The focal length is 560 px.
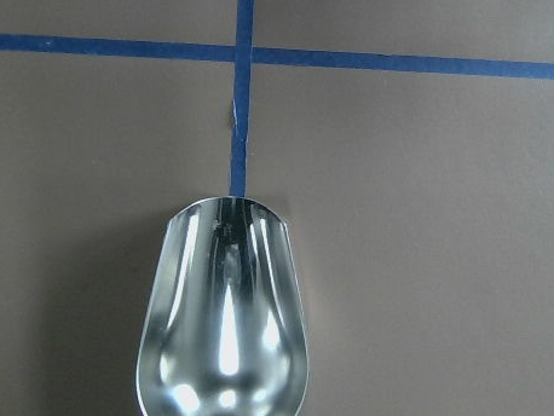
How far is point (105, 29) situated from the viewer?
346 millimetres

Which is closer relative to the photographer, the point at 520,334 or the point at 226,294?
the point at 226,294

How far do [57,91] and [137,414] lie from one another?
8.24 inches

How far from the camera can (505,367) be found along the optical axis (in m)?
0.367

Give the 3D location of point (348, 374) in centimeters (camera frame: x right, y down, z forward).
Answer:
(4.7, 10.8, 36.8)

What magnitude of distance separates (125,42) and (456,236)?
0.242 meters

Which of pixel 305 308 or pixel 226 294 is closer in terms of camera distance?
pixel 226 294

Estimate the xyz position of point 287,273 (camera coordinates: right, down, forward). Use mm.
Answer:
(7, 41, 349)

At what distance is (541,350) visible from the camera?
36.5cm

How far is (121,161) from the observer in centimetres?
35.5

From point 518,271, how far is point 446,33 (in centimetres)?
16.2

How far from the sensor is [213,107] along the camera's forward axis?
0.350 metres

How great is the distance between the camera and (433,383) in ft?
1.208

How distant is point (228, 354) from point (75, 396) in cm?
10.6

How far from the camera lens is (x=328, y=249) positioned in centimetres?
36.0

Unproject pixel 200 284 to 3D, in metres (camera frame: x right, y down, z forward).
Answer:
(-0.045, 0.046, 0.340)

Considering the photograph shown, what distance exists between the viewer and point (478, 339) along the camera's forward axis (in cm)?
36.5

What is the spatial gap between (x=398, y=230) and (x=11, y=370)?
260 mm

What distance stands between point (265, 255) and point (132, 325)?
3.82 inches

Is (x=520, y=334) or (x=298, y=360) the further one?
(x=520, y=334)

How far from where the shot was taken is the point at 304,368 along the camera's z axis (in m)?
0.338
